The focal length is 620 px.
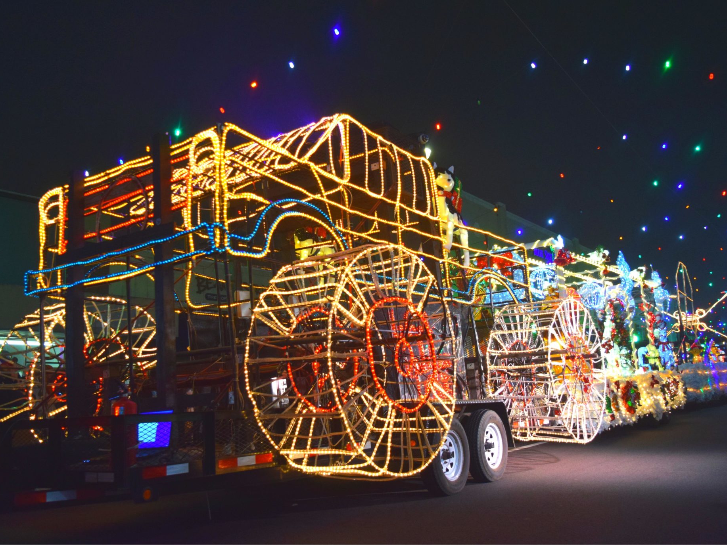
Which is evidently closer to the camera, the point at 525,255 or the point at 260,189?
the point at 260,189

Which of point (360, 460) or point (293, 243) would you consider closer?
point (360, 460)

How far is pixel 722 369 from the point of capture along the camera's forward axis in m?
21.8

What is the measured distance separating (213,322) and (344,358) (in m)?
2.75

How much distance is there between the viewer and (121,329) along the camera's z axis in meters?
8.53

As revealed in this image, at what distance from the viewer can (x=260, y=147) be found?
25.2ft

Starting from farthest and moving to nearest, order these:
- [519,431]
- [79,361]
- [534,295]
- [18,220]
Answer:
[18,220] > [534,295] > [519,431] > [79,361]

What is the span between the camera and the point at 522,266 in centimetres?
1187

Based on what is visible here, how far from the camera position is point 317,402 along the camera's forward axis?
7.08 metres

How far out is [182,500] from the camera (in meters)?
8.28

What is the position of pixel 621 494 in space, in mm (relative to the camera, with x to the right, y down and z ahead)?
(2784, 2394, 6690)

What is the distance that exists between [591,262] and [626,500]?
10.7 meters

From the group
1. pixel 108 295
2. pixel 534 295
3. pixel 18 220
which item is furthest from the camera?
pixel 18 220

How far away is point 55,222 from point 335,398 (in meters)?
4.27

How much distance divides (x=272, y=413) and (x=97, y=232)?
2.83 metres

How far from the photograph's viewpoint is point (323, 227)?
8.37 m

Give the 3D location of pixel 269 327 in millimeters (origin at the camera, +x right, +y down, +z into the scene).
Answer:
(-1131, 656, 7479)

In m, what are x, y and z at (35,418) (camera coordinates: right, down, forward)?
(-3.97, 1.76, 7.57)

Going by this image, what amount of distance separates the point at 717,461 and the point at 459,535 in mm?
5337

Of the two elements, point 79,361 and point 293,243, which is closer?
point 79,361

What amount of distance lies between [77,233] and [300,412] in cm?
314

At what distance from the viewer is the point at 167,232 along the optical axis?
18.7 feet

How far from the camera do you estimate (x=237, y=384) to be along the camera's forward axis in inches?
241
